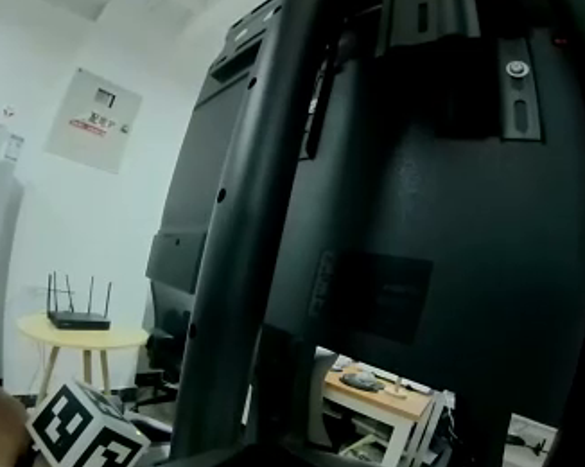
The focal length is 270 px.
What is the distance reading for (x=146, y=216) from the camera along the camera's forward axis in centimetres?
182.3

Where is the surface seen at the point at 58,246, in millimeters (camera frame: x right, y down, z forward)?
(-1394, -9, 1321)

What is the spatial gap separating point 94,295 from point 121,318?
26.0 centimetres

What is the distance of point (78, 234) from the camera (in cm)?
142.8

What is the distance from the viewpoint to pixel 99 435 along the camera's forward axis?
0.146 m

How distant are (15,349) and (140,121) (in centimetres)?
171.4

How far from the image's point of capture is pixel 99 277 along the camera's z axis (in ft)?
4.966

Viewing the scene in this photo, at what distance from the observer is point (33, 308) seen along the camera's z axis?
45.22 inches

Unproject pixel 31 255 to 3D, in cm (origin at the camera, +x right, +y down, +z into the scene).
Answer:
(-149.5, 2.2, 118.8)

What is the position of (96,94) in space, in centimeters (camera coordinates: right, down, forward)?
(-124.2, -101.1, 155.3)

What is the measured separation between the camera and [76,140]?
1.447 metres

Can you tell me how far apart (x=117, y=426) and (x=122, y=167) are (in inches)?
76.02

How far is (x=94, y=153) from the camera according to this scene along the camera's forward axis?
1.538 metres

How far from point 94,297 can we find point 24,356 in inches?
23.07

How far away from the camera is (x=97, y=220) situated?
153.5 centimetres

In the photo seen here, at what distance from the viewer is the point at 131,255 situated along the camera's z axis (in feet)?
5.617

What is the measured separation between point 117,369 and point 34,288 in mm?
842
